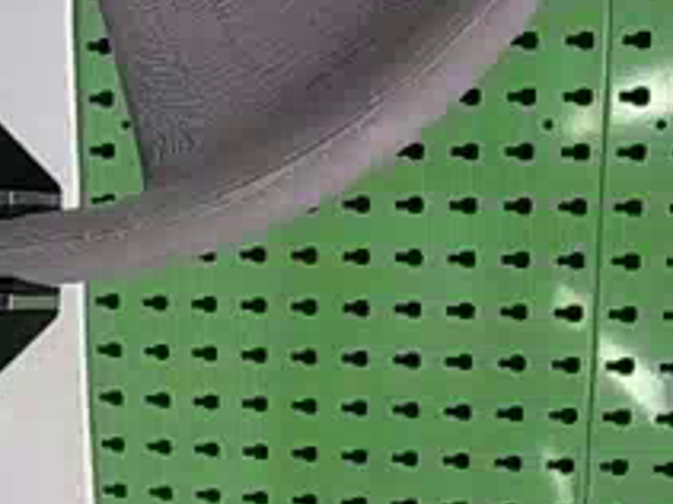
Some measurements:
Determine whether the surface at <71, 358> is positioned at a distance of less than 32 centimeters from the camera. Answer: no
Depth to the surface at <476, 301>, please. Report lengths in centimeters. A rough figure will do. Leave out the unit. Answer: 65
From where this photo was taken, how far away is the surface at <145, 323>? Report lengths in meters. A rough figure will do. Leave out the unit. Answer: 0.68
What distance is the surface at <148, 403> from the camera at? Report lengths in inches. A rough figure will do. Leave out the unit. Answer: 27
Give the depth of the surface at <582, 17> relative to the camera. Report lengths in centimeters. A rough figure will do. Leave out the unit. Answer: 61
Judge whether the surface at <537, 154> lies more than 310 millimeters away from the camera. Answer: yes
